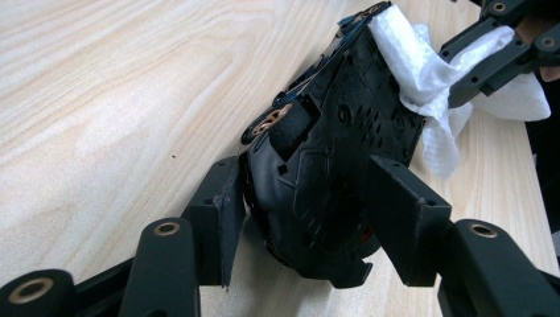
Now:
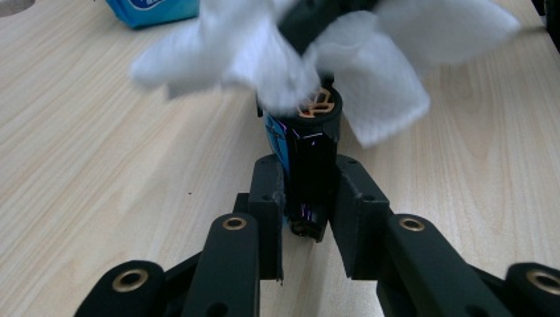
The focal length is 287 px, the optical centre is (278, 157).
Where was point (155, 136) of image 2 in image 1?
[142, 73]
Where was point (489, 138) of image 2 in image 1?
[469, 193]
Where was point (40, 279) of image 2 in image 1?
out of view
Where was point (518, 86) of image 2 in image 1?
[496, 153]
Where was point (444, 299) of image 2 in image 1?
on the gripper
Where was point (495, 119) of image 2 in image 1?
[476, 177]
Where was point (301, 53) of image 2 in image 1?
moved
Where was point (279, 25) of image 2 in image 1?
moved
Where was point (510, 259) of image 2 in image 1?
hidden
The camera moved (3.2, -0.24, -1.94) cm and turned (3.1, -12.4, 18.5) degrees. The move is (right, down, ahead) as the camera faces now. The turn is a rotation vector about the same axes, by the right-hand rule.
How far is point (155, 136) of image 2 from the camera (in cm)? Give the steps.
Same point in image 1: (142, 73)
Lens distortion: small
Without the rotation = (142, 73) rotated by (-3.1, 12.4, -18.5) degrees = (197, 129)
Shift in x = 197 - 155 = 42 px
Pixels from centre = 197 - 278 = -81 px
Depth = (focal length · move right - pixels from centre · move ahead) / shift = (287 · 3.2 - (-81) · (-1.94)) / 42 = (918.4 - 157.14) / 42 = 761.26 / 42 = 18.1 cm
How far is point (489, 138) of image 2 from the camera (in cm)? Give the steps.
Same point in image 1: (469, 193)
Lens distortion: small
Without the rotation = (469, 193) rotated by (-3.1, 12.4, -18.5) degrees = (580, 131)
Shift in x = 580 - 489 = 91 px
Pixels from centre = 580 - 278 = 302 px
Depth = (focal length · move right - pixels from centre · move ahead) / shift = (287 · 3.2 - 302 · (-1.94)) / 91 = (918.4 - (-585.88)) / 91 = 1504.28 / 91 = 16.5 cm
